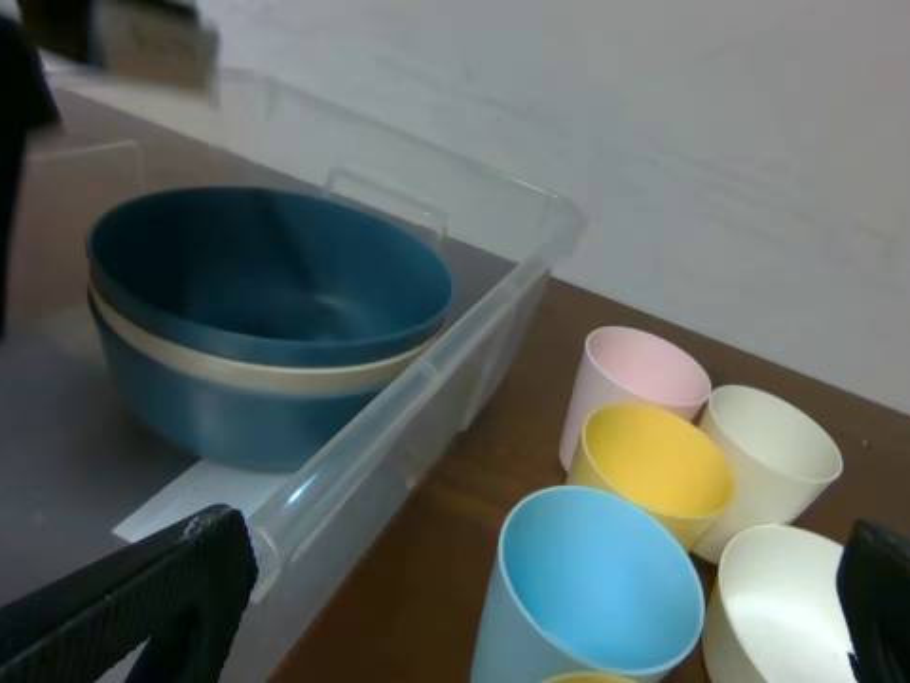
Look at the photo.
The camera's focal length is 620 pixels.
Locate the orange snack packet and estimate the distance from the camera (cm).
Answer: not in frame
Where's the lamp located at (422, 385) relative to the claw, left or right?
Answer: not found
